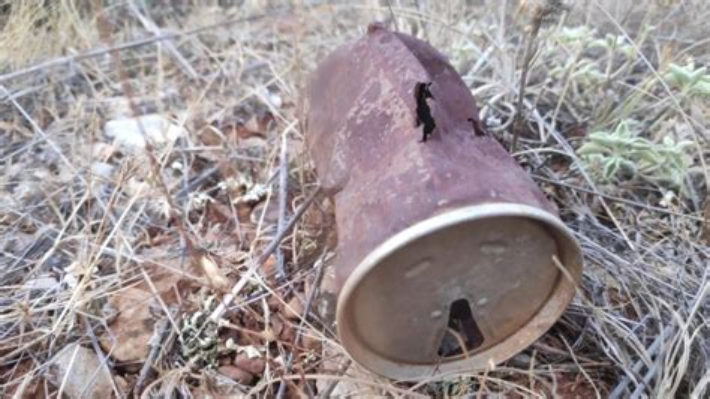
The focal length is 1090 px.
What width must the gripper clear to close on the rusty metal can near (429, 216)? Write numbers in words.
five centimetres
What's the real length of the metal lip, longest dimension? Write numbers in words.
seven centimetres
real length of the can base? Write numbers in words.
seven centimetres
